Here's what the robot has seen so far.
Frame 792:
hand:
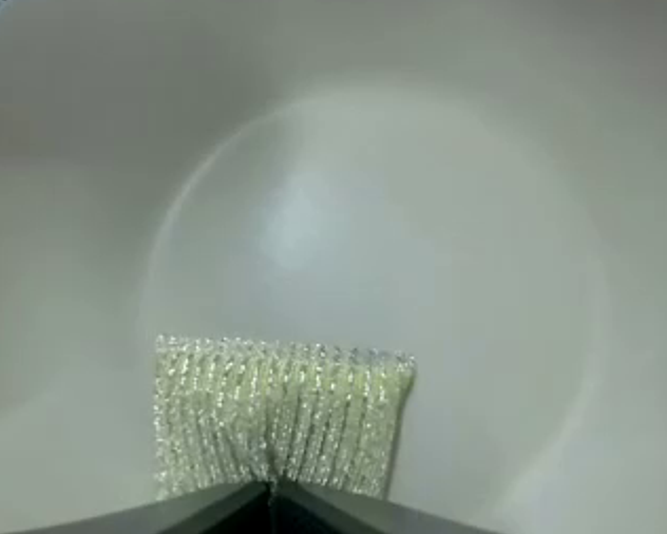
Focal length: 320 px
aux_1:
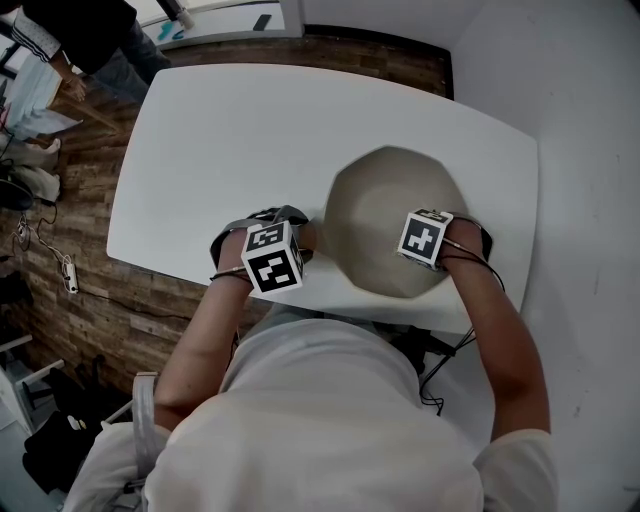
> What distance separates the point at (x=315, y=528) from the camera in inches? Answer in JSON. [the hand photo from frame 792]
{"result_in": 2.8}
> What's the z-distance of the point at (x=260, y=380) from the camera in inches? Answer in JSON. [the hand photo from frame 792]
{"result_in": 4.5}
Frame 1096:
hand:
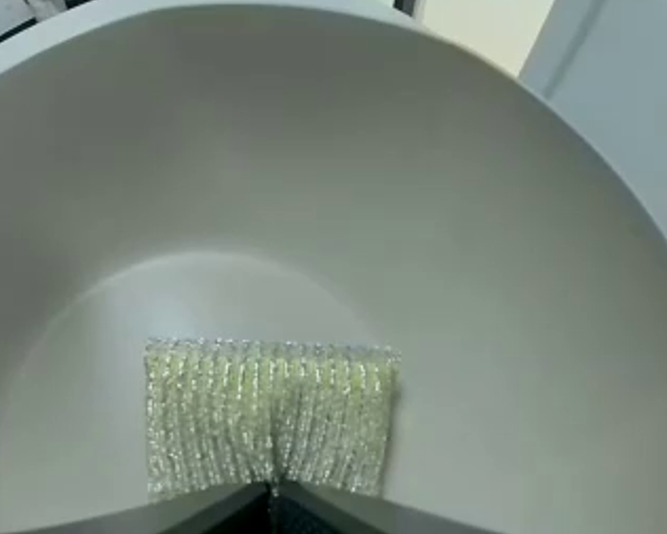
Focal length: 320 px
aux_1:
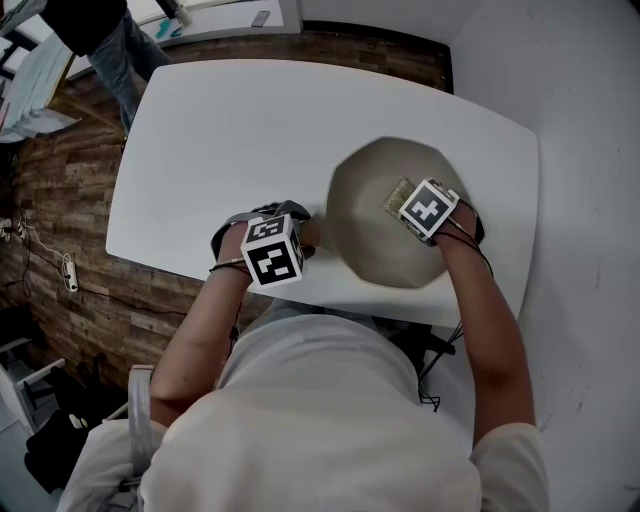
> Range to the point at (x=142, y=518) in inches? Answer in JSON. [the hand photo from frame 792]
{"result_in": 2.3}
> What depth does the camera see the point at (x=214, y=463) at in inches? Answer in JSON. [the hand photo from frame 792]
{"result_in": 4.1}
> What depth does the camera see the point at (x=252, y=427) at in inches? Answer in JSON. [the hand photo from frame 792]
{"result_in": 4.3}
